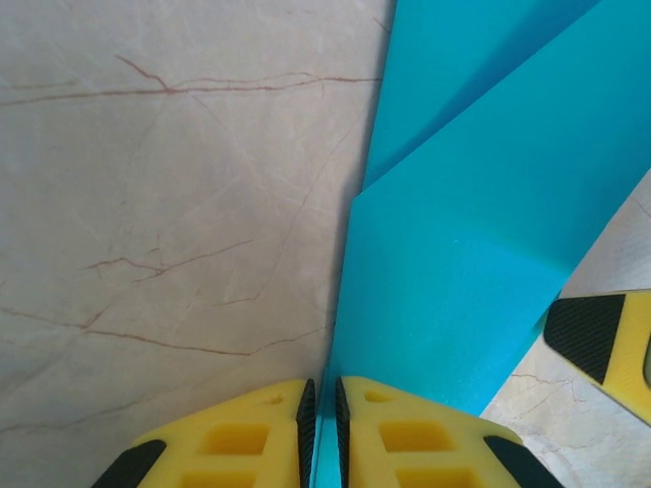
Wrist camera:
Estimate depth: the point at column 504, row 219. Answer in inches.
I'd estimate 4.5 inches.
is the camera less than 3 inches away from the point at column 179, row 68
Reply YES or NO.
YES.
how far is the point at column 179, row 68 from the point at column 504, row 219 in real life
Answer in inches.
roughly 3.6 inches
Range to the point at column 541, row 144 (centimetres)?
11.2 centimetres from the camera.
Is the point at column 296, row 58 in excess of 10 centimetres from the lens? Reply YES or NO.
NO.
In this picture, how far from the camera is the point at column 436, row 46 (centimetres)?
Around 8.3 centimetres.
